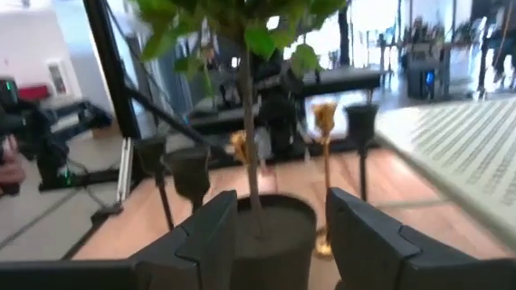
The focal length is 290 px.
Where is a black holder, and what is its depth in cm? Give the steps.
Position in the image: (187, 160)
Edges: (174, 185), (208, 172)
Apparent size = sqrt((208 - 174)^2 + (185 - 172)^2) = 36 px
Actual size ≈ 2.3 cm
Distance = focal length * actual size / apparent size = 290 * 2.3 / 36 = 18.5 cm
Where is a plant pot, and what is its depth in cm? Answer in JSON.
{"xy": [270, 275], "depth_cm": 25.8}
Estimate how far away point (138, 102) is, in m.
0.69
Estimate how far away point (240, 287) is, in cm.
27.3
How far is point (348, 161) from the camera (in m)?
0.66
